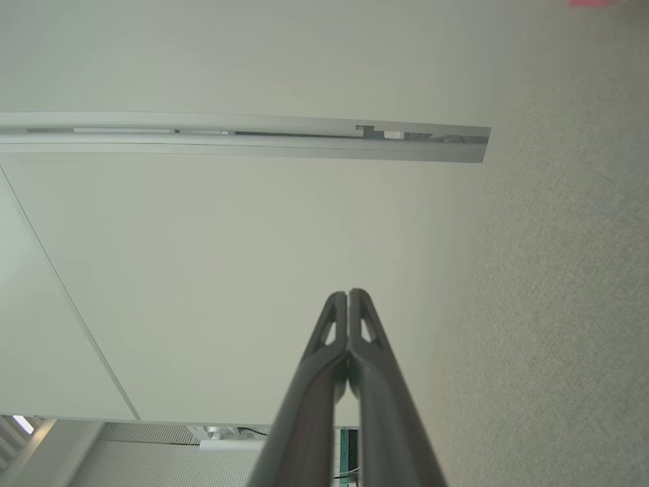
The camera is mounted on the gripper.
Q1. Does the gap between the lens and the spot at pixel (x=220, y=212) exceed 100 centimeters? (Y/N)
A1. N.

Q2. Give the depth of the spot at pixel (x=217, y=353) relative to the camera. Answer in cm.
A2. About 99.2 centimeters.

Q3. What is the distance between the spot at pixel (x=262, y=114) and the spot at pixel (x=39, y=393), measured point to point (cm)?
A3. About 119.0 centimeters.

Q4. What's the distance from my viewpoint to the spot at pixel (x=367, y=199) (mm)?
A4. About 718 millimeters.

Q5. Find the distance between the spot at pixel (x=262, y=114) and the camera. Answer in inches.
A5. About 26.0 inches.

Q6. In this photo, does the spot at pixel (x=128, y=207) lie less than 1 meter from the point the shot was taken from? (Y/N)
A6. Y.

